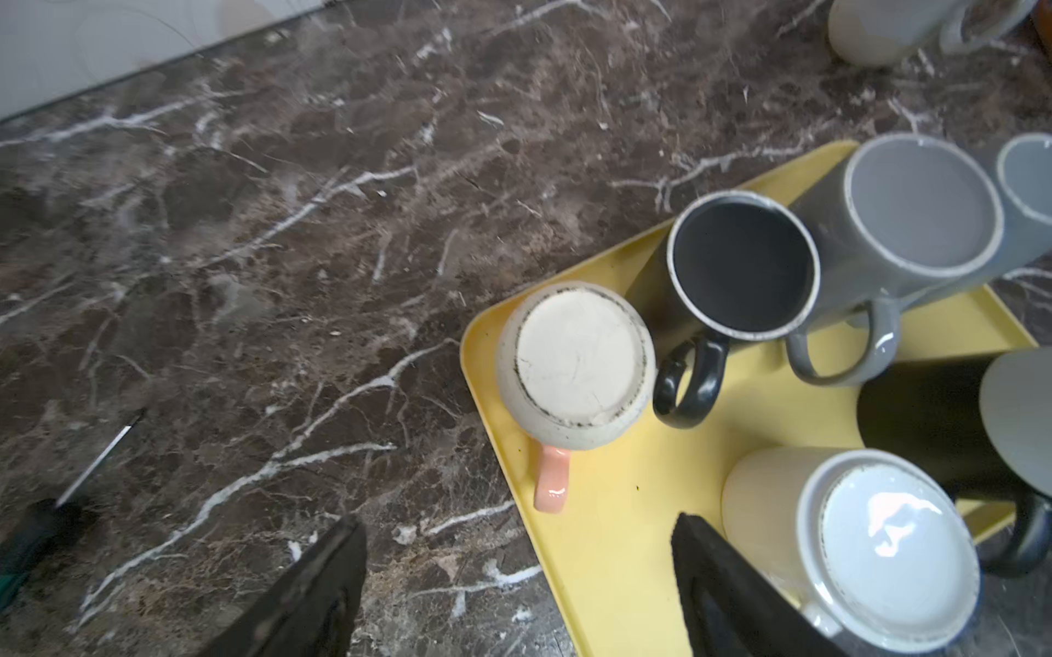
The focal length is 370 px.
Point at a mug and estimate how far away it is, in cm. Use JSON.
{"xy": [575, 350], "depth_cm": 18.7}
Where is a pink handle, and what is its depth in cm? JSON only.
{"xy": [553, 480], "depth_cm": 20.7}
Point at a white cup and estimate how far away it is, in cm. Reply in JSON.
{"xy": [849, 528], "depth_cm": 17.5}
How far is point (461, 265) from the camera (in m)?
0.305
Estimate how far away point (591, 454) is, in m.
0.262
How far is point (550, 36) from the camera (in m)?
0.363
